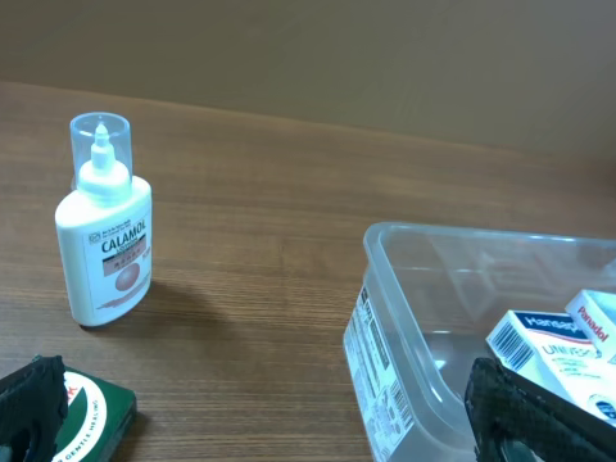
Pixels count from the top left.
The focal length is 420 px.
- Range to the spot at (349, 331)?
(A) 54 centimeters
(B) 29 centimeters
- B
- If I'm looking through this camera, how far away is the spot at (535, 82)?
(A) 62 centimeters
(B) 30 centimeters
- A
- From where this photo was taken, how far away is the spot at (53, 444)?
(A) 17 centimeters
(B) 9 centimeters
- B
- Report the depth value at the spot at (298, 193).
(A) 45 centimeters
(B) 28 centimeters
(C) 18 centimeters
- A
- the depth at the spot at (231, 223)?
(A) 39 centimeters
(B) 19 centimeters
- A
